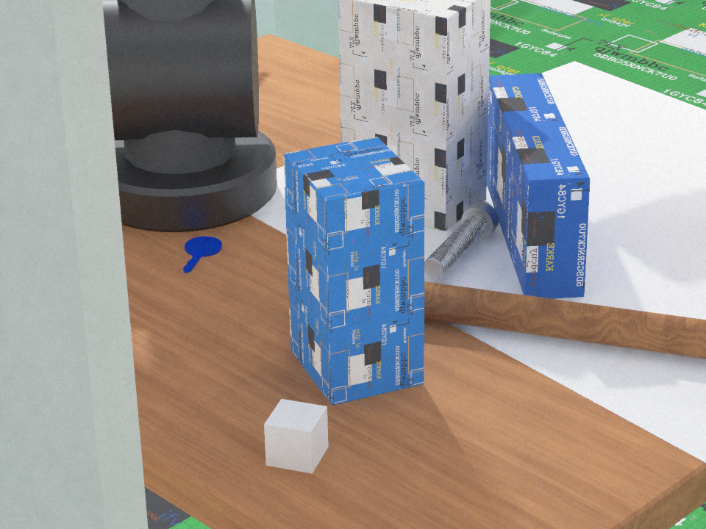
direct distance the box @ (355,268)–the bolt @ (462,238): 0.2 meters.
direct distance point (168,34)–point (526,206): 0.3 meters.
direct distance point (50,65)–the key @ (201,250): 0.7 meters.
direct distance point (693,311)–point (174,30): 0.4 meters.
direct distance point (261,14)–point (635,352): 1.9 meters.
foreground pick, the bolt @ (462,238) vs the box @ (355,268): The box.
